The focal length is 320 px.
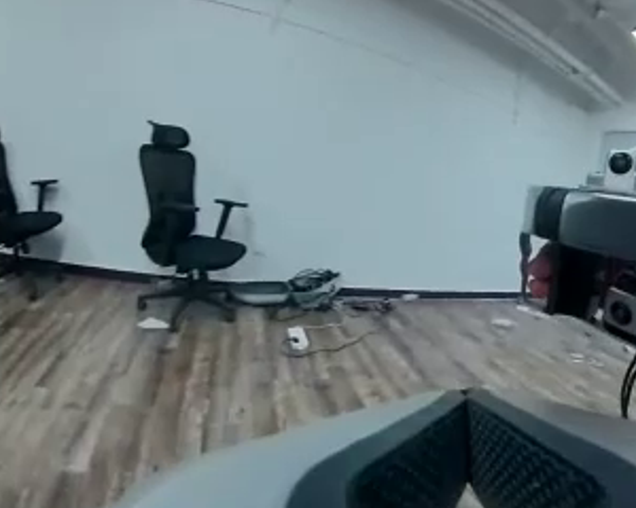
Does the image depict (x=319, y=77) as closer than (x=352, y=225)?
Yes

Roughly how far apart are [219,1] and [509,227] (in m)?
3.556

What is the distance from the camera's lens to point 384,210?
2.895m

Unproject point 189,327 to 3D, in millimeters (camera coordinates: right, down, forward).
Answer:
(-828, 454, 2158)

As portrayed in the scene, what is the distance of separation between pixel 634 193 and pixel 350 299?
2.853m

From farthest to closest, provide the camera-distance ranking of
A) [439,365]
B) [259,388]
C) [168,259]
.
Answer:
[168,259], [439,365], [259,388]

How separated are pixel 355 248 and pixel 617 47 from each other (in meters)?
3.958

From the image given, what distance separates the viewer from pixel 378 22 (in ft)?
8.042

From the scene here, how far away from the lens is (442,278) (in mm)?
3153

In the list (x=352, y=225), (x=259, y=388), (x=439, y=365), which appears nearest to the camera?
(x=259, y=388)

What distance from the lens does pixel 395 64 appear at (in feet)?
8.418

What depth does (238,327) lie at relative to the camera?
88.28 inches

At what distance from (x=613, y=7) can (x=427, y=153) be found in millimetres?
2705

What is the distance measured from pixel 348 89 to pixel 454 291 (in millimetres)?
2274

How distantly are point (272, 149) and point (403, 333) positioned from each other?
69.64 inches

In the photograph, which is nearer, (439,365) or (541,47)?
(439,365)

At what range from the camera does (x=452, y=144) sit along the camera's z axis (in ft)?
9.267

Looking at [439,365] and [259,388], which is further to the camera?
[439,365]

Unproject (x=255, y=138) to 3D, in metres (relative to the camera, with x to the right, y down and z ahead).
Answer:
(-0.524, -0.890, 2.596)

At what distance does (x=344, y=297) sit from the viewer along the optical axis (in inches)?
117.89

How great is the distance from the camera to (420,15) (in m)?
2.460

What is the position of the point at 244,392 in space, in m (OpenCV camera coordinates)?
(-0.376, 0.650, 1.577)

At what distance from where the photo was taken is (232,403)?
1493mm
